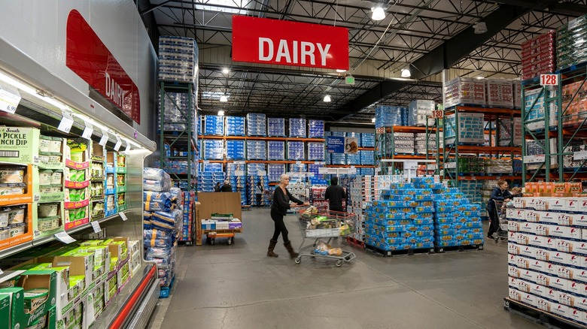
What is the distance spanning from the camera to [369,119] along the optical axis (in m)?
29.8

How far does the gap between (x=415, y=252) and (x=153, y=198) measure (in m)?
5.46

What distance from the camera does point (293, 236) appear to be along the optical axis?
960cm

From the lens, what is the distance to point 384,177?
7832 millimetres

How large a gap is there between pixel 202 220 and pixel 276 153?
454 inches

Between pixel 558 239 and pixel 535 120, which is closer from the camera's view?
pixel 558 239

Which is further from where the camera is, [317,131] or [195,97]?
[317,131]

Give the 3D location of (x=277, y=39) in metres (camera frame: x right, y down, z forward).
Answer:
(-0.28, -2.20, 5.81)

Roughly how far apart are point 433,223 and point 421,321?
12.8 feet

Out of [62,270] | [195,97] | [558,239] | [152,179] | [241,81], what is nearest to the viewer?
[62,270]

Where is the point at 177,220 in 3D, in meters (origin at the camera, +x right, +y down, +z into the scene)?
(-1.64, 0.79, 4.68)

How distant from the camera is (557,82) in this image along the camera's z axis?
7383mm

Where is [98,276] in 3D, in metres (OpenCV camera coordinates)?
(-1.37, 0.79, 2.33)

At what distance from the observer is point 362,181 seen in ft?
26.6

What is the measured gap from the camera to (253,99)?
2484cm

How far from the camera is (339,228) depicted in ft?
20.4

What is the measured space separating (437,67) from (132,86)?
43.4 feet

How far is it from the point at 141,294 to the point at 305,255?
3.70 m

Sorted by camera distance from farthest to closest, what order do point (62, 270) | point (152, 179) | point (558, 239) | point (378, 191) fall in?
point (378, 191) > point (152, 179) > point (558, 239) > point (62, 270)

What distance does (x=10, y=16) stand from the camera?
311cm

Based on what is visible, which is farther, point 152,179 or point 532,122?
point 532,122

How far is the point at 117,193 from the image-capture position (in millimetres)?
3174

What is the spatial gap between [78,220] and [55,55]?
2.94 metres
